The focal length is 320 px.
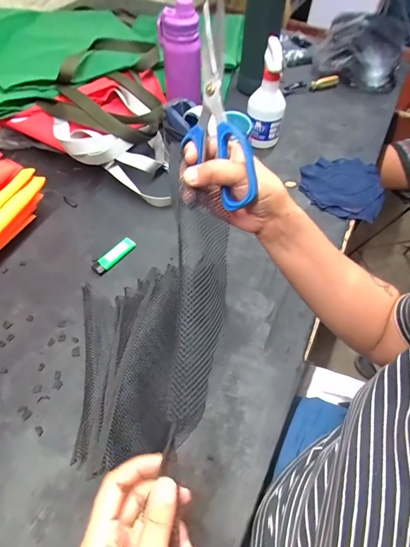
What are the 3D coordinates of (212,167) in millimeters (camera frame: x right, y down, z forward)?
(7, -95, 287)

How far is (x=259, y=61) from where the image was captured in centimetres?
71.2

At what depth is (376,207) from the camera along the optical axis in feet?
2.024

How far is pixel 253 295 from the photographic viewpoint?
19.87 inches

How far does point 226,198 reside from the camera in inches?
11.76

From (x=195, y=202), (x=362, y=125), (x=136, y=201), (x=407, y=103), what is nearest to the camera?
(x=195, y=202)

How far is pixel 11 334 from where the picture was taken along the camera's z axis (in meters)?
0.458

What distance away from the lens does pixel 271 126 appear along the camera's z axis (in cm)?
68.6

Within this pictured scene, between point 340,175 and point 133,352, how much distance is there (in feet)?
1.755

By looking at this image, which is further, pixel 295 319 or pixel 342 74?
pixel 342 74

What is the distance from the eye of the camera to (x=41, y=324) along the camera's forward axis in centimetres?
47.0

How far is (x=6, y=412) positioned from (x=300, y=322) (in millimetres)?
411

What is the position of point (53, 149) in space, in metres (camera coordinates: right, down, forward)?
(-0.301, -0.247, 0.636)

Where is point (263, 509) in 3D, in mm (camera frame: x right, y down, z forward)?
(68, 274, 371)

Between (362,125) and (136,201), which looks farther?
(362,125)

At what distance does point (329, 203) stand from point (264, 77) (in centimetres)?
28.4

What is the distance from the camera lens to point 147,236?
580 millimetres

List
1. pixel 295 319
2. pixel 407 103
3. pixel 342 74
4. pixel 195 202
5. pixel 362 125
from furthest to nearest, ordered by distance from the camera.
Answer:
1. pixel 407 103
2. pixel 342 74
3. pixel 362 125
4. pixel 295 319
5. pixel 195 202

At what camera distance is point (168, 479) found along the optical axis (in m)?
0.230

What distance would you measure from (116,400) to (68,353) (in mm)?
126

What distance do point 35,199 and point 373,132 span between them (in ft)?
2.518

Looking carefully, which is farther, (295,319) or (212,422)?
(295,319)

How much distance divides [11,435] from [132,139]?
1.717 ft
